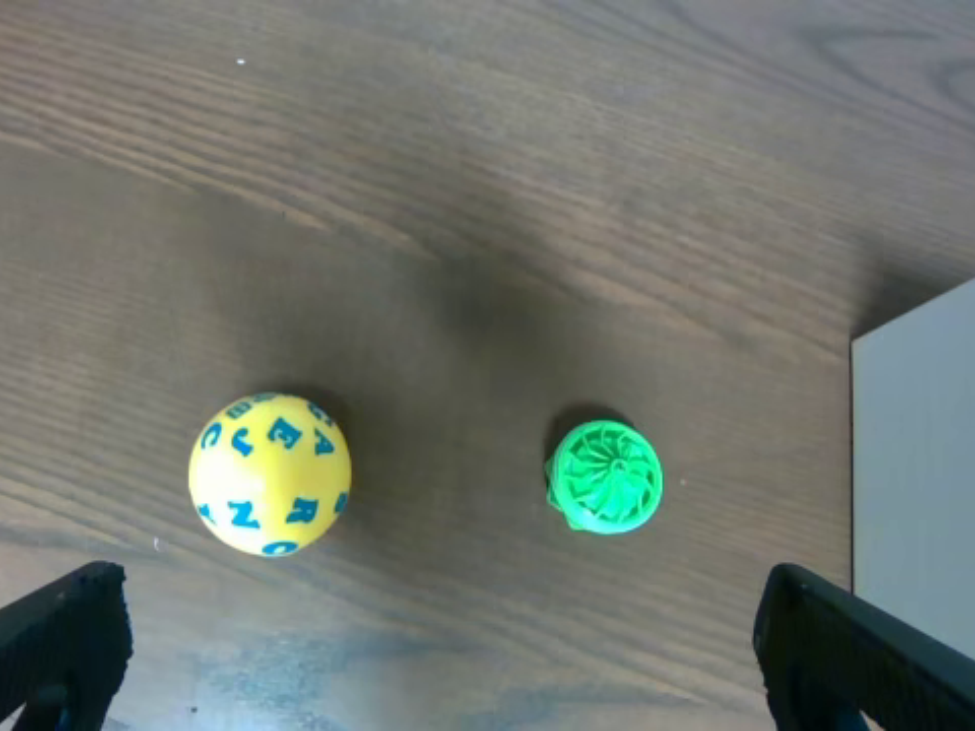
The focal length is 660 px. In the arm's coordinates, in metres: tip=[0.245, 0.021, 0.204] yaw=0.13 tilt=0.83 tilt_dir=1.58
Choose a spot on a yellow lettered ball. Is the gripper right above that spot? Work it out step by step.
Yellow lettered ball: at (269, 459)
Where the gripper would land: (368, 611)
Error right in the image: about -0.042 m
Error up in the image: about 0.053 m
Image right, in the arm's axes = (cos(yaw), sin(yaw)) = (cos(0.13), sin(0.13)) = (0.992, 0.130)
Image up, in the arm's axes = (-sin(yaw), cos(yaw)) = (-0.130, 0.992)
Move = error right * image right + error up * image up = -0.042 * (0.992, 0.130) + 0.053 * (-0.130, 0.992) = (-0.049, 0.047) m
New position = tip + move = (0.245, 0.021) + (-0.049, 0.047) = (0.196, 0.068) m
Distance to move = sqrt((-0.049)^2 + 0.047^2) = 0.068 m
Lined up (within 0.02 m)? 0.068 >= 0.02, so no
